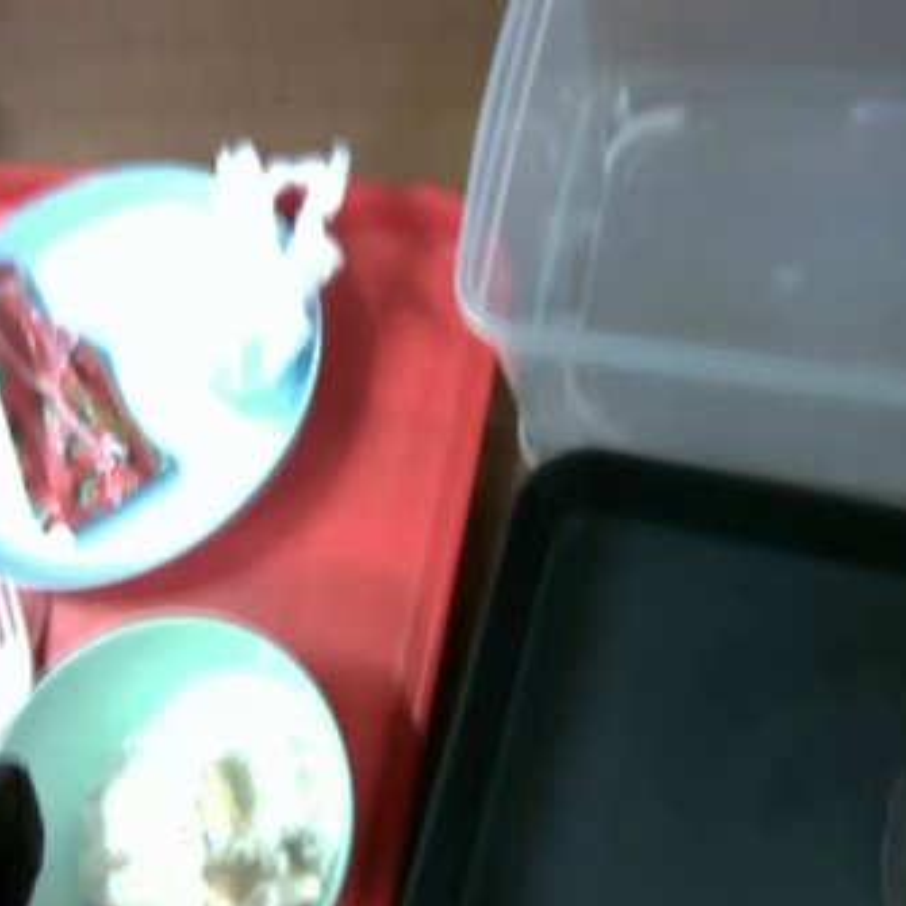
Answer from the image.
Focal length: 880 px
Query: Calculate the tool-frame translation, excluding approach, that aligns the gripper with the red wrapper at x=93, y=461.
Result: Left by 14.4 centimetres; down by 6.2 centimetres.
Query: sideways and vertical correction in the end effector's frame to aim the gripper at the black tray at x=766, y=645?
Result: Right by 10.0 centimetres; down by 9.7 centimetres.
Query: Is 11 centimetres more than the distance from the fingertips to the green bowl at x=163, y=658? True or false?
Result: False.
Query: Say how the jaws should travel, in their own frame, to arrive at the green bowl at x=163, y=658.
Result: Left by 9.9 centimetres; down by 10.1 centimetres; forward by 16.7 centimetres.
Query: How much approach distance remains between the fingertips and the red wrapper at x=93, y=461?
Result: 24.1 centimetres.
